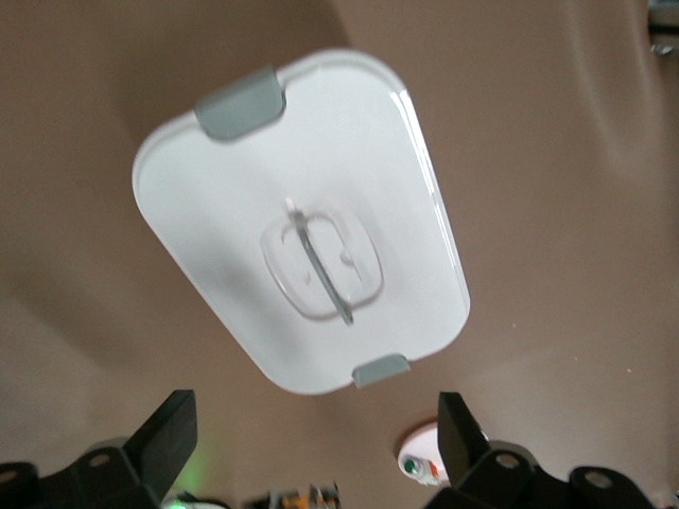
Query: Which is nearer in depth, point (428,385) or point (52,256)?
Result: Point (52,256)
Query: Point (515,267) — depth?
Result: 59.7 centimeters
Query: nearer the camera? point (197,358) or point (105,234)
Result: Point (105,234)
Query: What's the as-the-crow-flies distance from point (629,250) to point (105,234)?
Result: 72.5 centimeters
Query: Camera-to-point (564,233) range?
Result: 57.5 centimeters
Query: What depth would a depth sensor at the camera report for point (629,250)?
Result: 60.5 centimeters
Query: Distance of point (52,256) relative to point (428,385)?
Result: 59.4 centimeters
